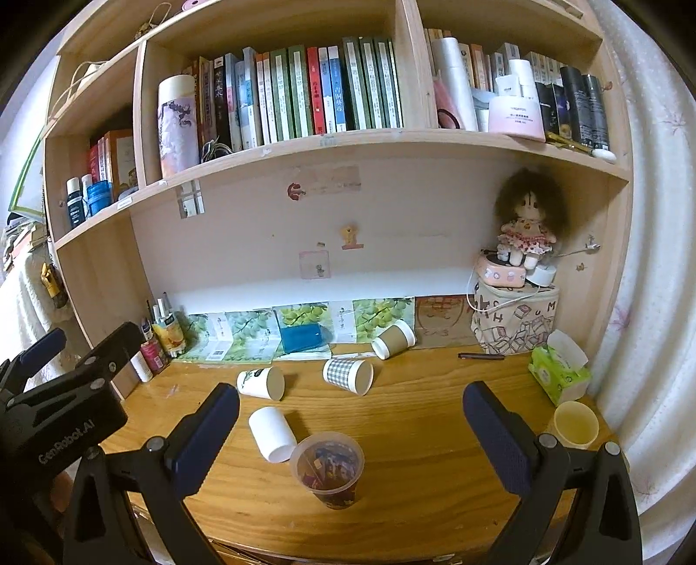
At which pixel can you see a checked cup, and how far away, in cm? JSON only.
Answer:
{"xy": [348, 376], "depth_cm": 49.3}

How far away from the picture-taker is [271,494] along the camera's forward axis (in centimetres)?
32.8

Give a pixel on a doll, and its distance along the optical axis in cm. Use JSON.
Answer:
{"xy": [530, 230], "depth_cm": 46.6}

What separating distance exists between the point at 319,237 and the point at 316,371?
0.999 feet

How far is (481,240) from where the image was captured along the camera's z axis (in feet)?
1.91

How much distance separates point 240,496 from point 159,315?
0.55 m

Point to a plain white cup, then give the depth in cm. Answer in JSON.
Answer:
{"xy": [271, 433], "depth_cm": 38.3}

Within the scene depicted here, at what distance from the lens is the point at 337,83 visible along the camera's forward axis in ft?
1.07

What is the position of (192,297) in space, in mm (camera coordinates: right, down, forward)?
(-464, -29, 680)

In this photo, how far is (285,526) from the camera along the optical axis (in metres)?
0.28

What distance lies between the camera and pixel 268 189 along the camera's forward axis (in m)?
0.55

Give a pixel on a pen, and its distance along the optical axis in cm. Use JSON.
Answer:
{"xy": [480, 356], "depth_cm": 55.9}

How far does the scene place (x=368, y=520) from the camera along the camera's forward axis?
0.29 m

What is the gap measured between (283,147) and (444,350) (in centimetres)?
54.3

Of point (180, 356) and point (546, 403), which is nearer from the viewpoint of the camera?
point (546, 403)

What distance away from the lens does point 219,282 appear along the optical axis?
656 millimetres

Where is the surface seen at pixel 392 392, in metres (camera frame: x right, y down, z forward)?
(0.080, 0.171, 0.513)

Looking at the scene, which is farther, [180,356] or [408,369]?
[180,356]

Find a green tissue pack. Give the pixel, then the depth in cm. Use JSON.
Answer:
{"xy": [559, 367], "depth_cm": 40.1}

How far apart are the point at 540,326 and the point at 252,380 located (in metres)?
0.65

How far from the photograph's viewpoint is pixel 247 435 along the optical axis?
43.8cm

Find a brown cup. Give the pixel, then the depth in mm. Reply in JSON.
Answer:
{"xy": [393, 340], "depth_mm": 589}

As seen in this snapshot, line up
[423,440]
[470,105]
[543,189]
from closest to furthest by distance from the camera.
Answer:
1. [470,105]
2. [423,440]
3. [543,189]
